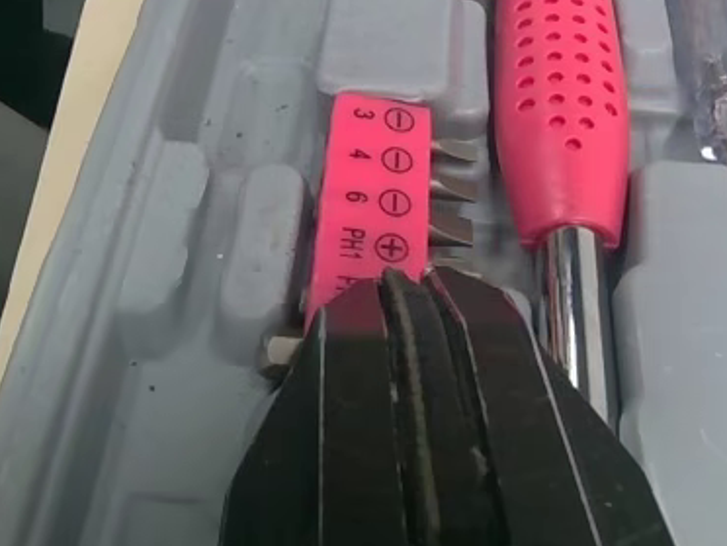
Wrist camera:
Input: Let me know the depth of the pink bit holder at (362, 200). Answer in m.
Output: About 0.113 meters.
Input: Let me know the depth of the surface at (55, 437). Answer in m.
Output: About 0.097 meters.
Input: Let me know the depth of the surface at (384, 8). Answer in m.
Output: About 0.129 meters.
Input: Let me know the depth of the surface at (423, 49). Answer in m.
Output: About 0.125 meters.
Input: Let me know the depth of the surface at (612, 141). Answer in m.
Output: About 0.114 meters.
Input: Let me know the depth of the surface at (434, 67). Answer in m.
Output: About 0.123 meters.
